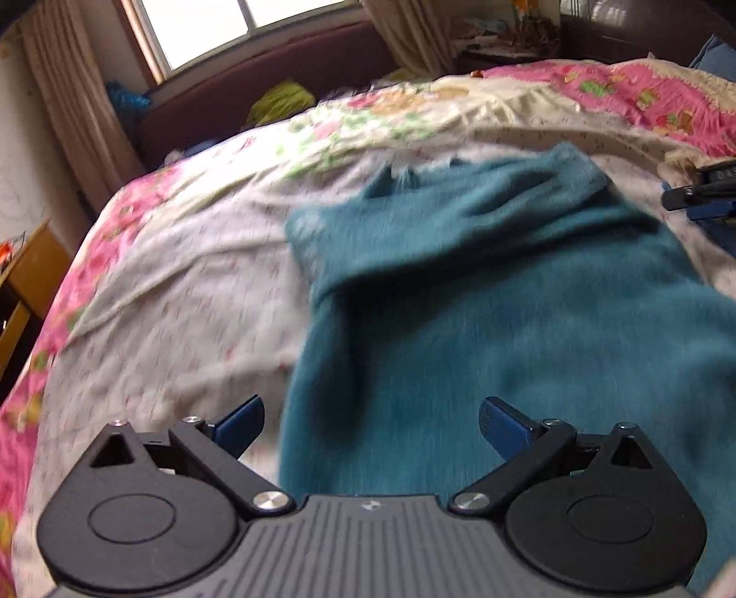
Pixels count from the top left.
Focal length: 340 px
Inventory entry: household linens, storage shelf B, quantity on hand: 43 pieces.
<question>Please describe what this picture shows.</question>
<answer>The picture shows a fuzzy teal garment laid on a bed with floral bedding in a bedroom, with a gripper in the foreground and a curtained window in the background.</answer>
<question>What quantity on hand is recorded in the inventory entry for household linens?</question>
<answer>43 pieces</answer>
<question>Quick one: depth of the fuzzy teal sweater at column 506, row 331? Round it.</question>
<answer>10 in</answer>
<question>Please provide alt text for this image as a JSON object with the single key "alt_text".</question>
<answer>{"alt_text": "A teal garment lies partly folded on a bed with floral bedding, viewed from above a black and grey gripper."}</answer>
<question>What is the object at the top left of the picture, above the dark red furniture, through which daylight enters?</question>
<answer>A window</answer>
<question>Between the floral bedsheet at column 184, row 285 and the spot at pixel column 489, row 146, what's closest to the camera?</question>
<answer>the floral bedsheet at column 184, row 285</answer>
